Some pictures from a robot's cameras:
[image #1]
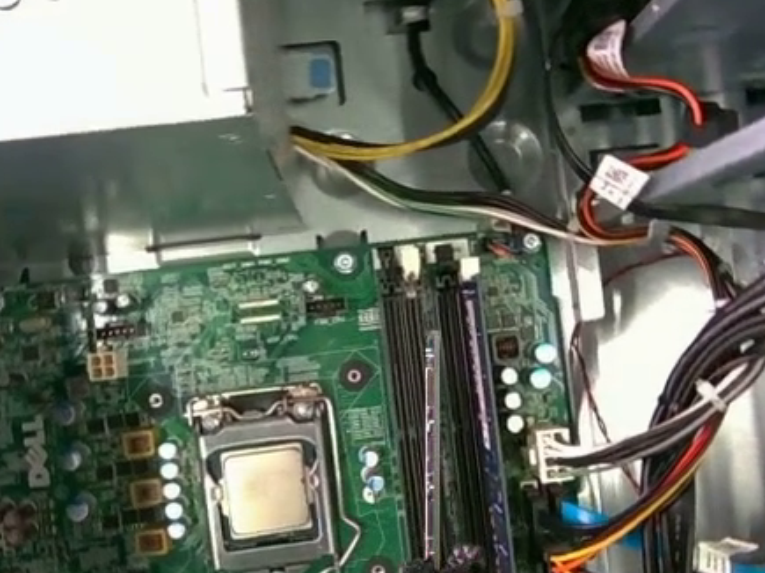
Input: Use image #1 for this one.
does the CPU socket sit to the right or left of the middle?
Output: left
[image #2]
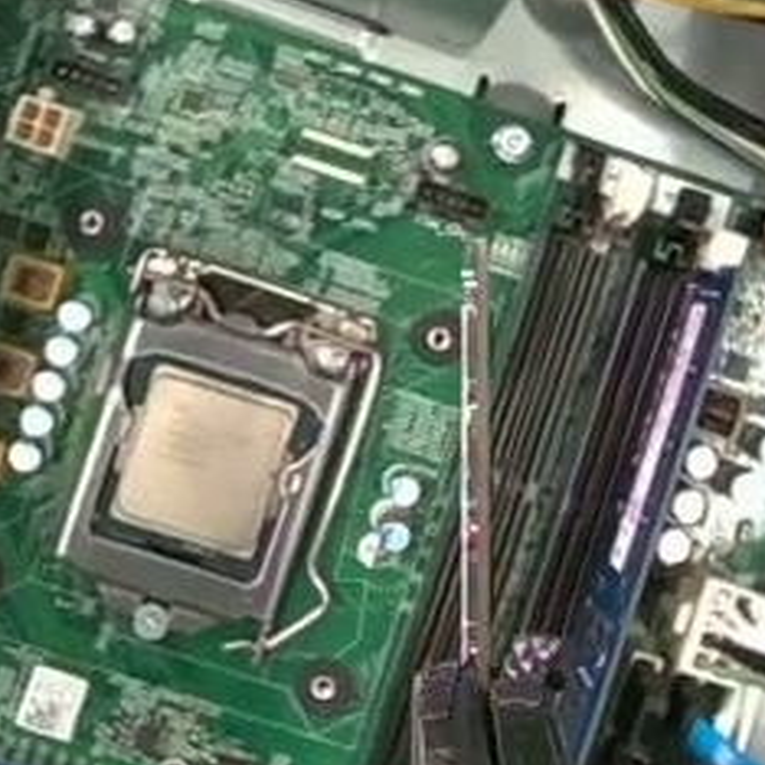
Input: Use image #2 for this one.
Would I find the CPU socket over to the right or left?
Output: left
